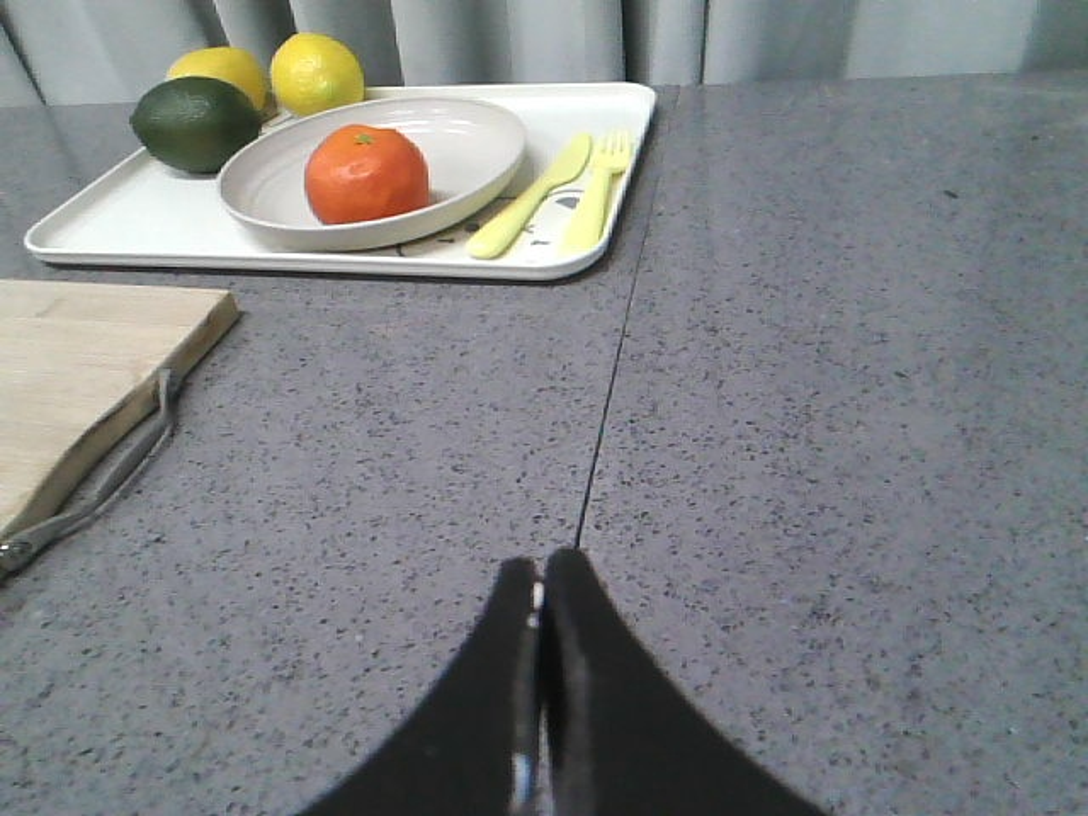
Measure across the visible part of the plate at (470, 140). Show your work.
Physical size ≈ 19.4 cm
Edge pixels: (225, 207), (525, 140)
Size in pixels = √((525 - 225)² + (207 - 140)²) = 307 px
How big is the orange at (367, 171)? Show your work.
Physical size ≈ 6.8 cm
Edge pixels: (305, 179), (425, 164)
Size in pixels = √((425 - 305)² + (179 - 164)²) = 121 px
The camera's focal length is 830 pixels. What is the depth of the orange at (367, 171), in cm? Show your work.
Distance = focal length × physical size / size in pixels = 830 × 6.8 / 121 = 46.6 cm
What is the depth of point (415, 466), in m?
0.35
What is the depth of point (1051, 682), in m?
0.25
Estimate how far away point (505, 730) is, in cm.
7.2
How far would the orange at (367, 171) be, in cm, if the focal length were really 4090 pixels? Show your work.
Distance = focal length × physical size / size in pixels = 4090 × 6.8 / 121 = 229.9 cm
